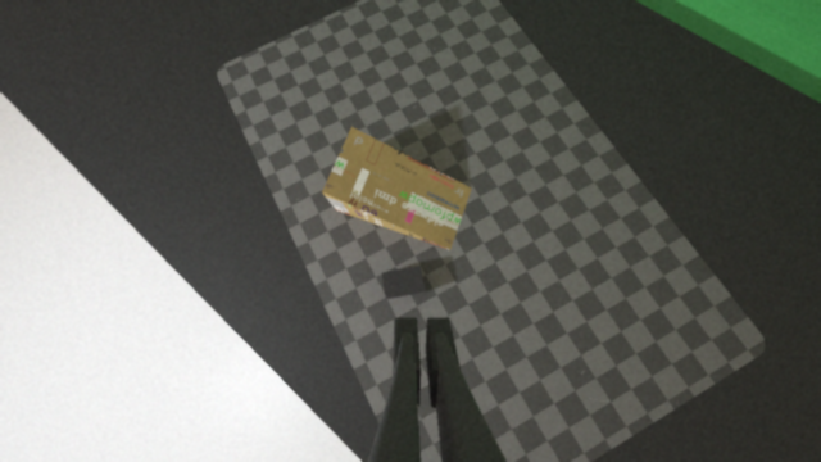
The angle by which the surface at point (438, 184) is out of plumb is 67 degrees.
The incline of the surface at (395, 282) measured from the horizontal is 0 degrees.
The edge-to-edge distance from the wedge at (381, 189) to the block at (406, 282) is 0.032m.
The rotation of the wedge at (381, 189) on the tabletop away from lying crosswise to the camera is 20 degrees.
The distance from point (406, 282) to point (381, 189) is 0.110m.
